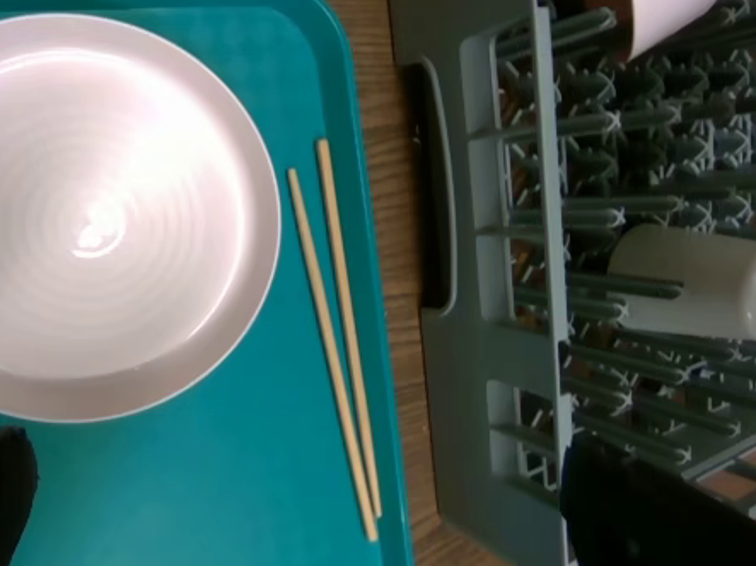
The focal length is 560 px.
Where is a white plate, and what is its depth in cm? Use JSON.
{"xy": [62, 196], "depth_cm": 26.0}
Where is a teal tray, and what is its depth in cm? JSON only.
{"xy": [205, 481], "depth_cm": 30.6}
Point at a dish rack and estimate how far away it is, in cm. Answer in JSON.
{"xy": [521, 300], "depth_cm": 29.6}
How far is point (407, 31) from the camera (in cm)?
32.3
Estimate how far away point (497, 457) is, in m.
0.323
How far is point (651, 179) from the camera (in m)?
0.412
